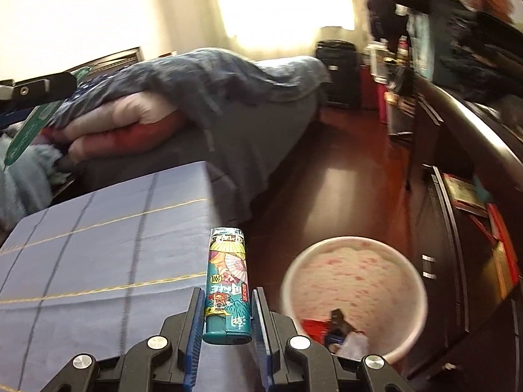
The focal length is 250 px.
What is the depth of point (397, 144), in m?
1.48
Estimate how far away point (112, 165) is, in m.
0.72
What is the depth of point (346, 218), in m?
1.04
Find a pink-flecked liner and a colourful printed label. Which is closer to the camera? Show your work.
Pink-flecked liner: at (353, 273), depth ~ 42.3 cm
Colourful printed label: at (229, 282), depth ~ 11.9 cm
Comparison: 11.9 < 42.3
Closer: colourful printed label
